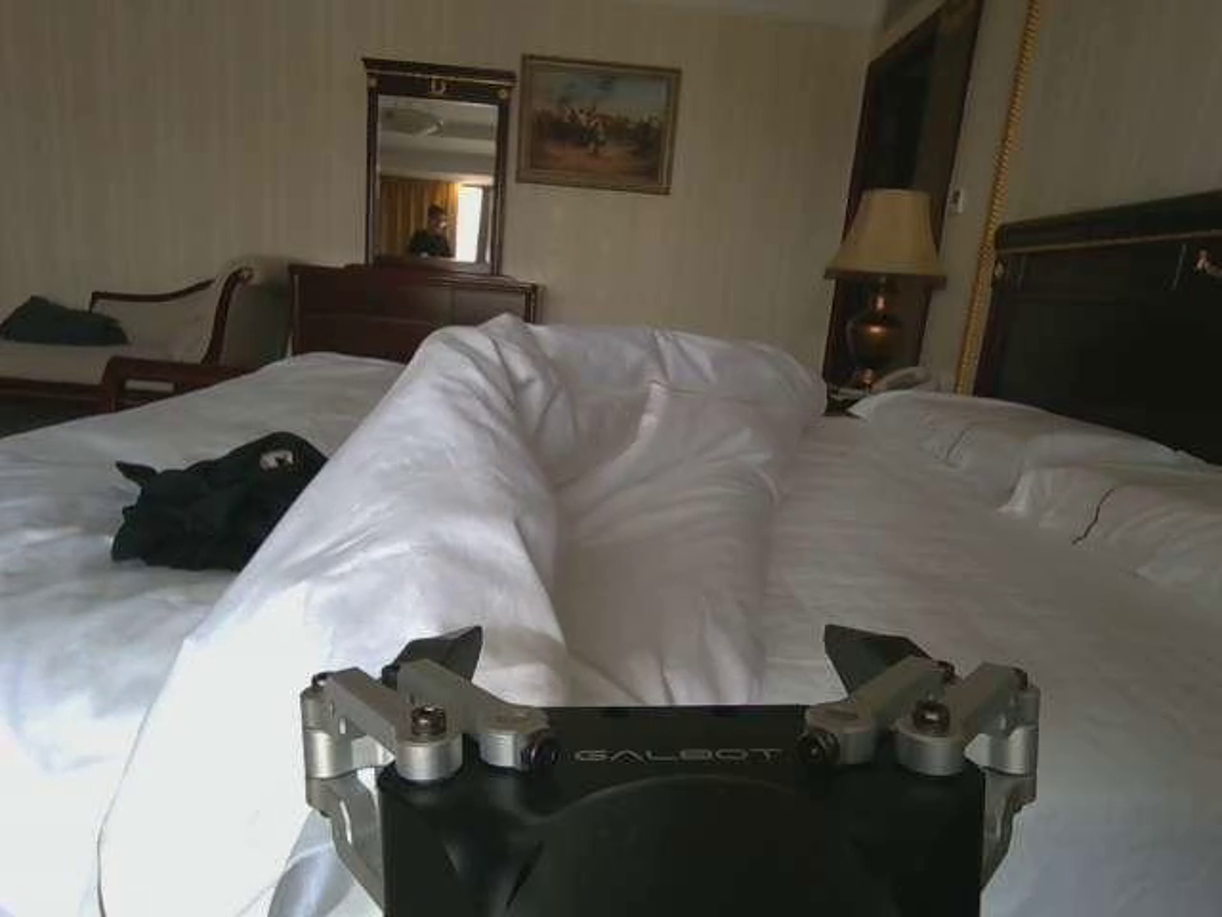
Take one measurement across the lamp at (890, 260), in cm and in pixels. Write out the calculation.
Actual span: about 57.7 cm
Edges: (848, 346), (924, 194)
Apparent span = sqrt((924 - 848)^2 + (346 - 194)^2) = 170 px
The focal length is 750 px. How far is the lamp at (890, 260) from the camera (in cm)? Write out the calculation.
Depth = focal length * actual span / apparent span = 750 * 57.7 / 170 = 254.6 cm
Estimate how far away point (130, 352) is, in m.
3.535
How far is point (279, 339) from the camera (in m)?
3.717
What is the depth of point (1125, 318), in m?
1.737
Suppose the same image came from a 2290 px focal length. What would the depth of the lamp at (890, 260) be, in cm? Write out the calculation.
Depth = focal length * actual span / apparent span = 2290 * 57.7 / 170 = 777.3 cm
